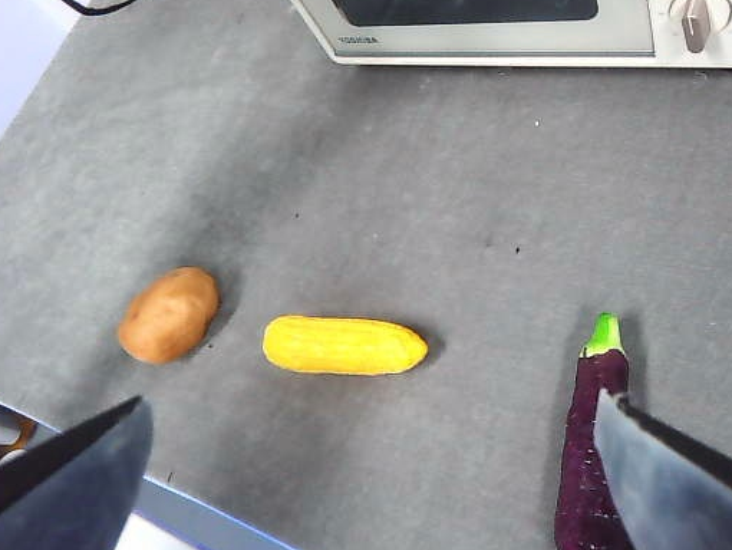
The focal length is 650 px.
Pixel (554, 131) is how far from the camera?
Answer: Its depth is about 51.0 centimeters.
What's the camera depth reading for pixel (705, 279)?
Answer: I'd estimate 40.9 centimeters.
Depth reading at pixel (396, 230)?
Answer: Looks like 53.7 centimeters.
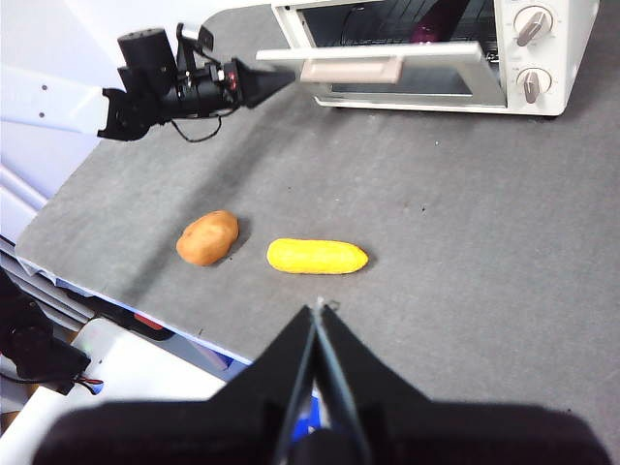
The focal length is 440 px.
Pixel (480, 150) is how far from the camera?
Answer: Its depth is about 57.3 centimeters.
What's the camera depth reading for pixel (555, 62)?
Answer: I'd estimate 47.3 centimeters.
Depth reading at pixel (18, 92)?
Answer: Looks like 48.0 centimeters.
